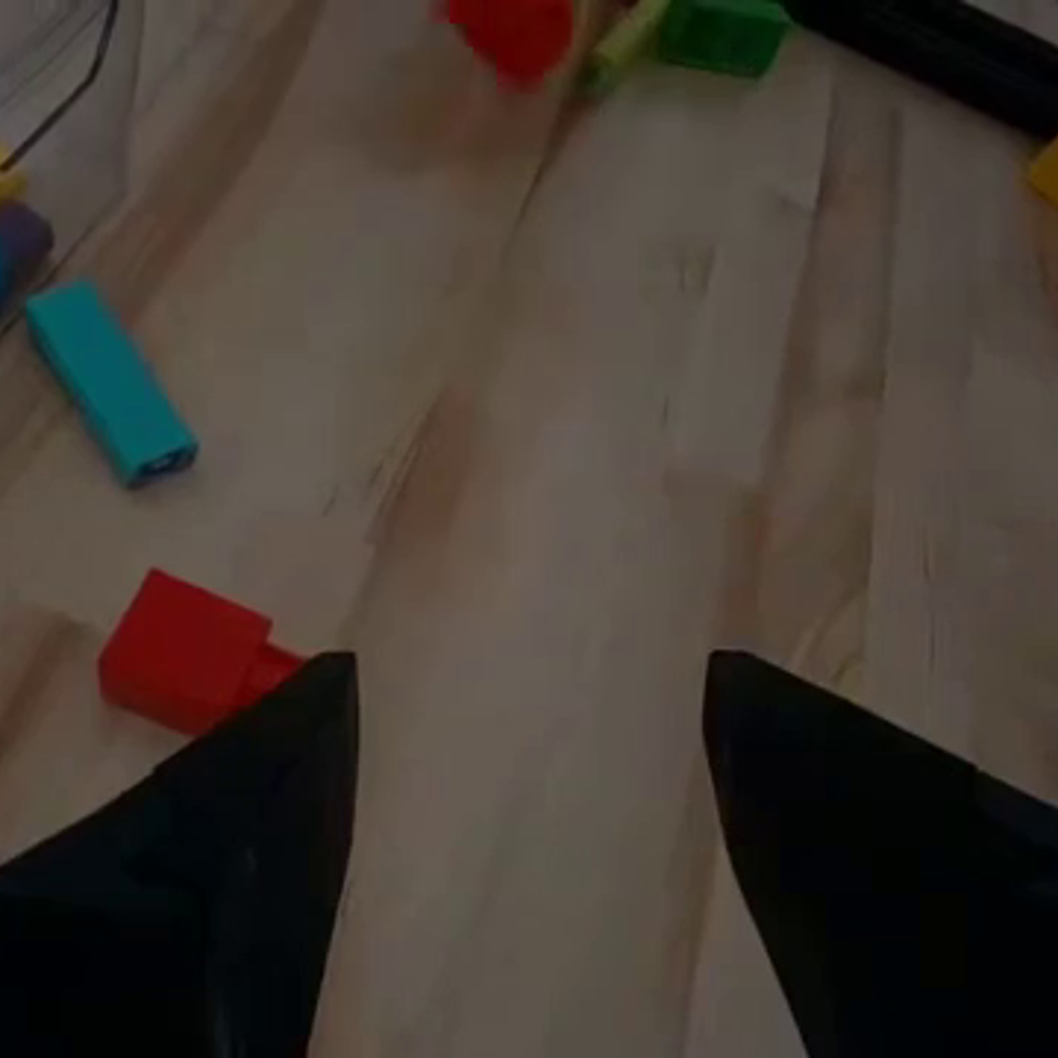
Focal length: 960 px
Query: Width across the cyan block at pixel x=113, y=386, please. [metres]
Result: Approximately 0.027 m.
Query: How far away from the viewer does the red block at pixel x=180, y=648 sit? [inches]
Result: The camera is 10.2 in from the red block at pixel x=180, y=648.
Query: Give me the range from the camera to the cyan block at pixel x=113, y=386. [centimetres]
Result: It's 31.3 cm away.
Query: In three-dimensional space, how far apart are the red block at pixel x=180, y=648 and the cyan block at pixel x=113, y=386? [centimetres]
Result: 10.3 cm
